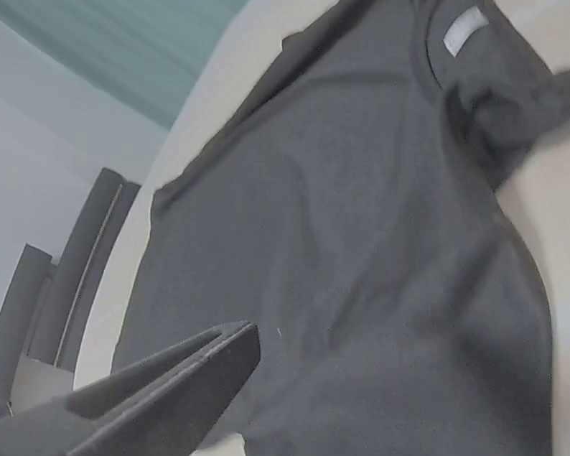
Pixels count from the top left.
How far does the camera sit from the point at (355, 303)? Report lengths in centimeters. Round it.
Its depth is about 18 centimeters.

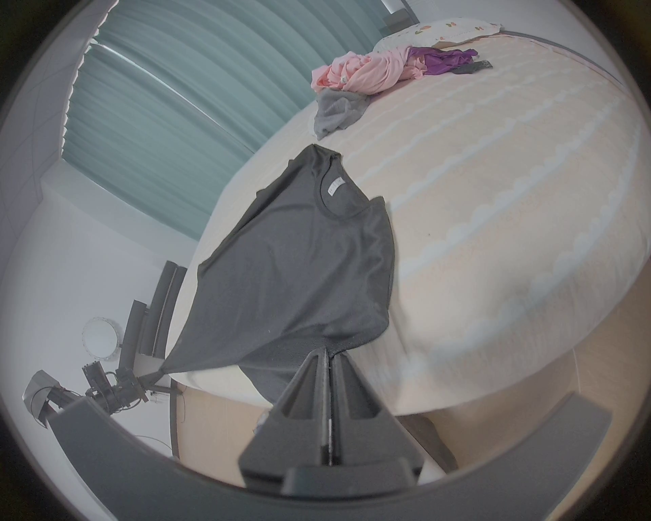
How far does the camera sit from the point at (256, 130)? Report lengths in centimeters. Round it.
Its depth is about 126 centimeters.

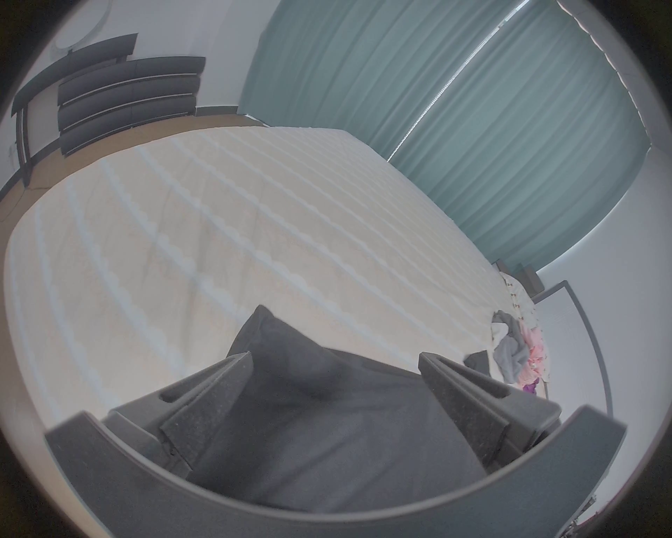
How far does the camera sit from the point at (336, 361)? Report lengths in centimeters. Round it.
Its depth is about 19 centimeters.

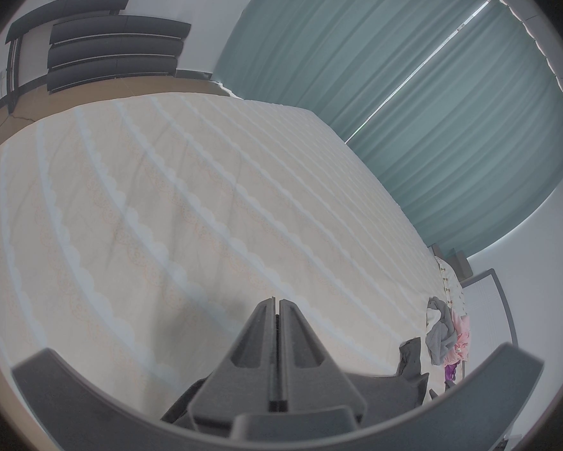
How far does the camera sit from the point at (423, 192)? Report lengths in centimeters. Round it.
Its depth is about 111 centimeters.

